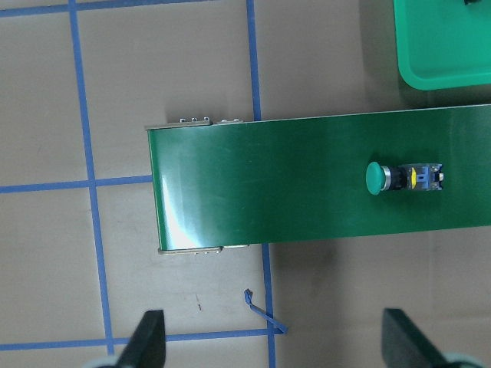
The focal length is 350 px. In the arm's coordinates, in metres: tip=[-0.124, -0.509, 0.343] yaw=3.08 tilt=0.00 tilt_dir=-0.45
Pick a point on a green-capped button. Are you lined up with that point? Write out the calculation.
Green-capped button: pixel (376, 176)
Going straight down, the gripper lands at: (258, 209)
Error right in the picture ≈ 0.135 m
Error up in the picture ≈ 0.040 m
Picture right, in the arm's axes = (cos(yaw), sin(yaw)) = (cos(3.08), sin(3.08)) = (-0.998, 0.062)
Picture up, in the arm's axes = (-sin(yaw), cos(yaw)) = (-0.062, -0.998)
Move = error right · picture right + error up · picture up = 0.135 · (-0.998, 0.062) + 0.040 · (-0.062, -0.998) = (-0.137, -0.032) m
Target = tip + move = (-0.124, -0.509) + (-0.137, -0.032) = (-0.261, -0.541) m
Distance to move = √((-0.137)² + (-0.032)²) = 0.141 m
Lined up (within 0.02 m)? 0.141 ≥ 0.02, so no
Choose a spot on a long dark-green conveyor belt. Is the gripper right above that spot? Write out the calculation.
Long dark-green conveyor belt: pixel (278, 180)
Going straight down, the gripper lands at: (258, 209)
Error right in the picture ≈ 0.025 m
Error up in the picture ≈ 0.036 m
Picture right, in the arm's axes = (cos(yaw), sin(yaw)) = (cos(3.08), sin(3.08)) = (-0.998, 0.062)
Picture up, in the arm's axes = (-sin(yaw), cos(yaw)) = (-0.062, -0.998)
Move = error right · picture right + error up · picture up = 0.025 · (-0.998, 0.062) + 0.036 · (-0.062, -0.998) = (-0.027, -0.034) m
Target = tip + move = (-0.124, -0.509) + (-0.027, -0.034) = (-0.151, -0.543) m
Distance to move = √((-0.027)² + (-0.034)²) = 0.043 m
Lined up (within 0.02 m)? 0.043 ≥ 0.02, so no
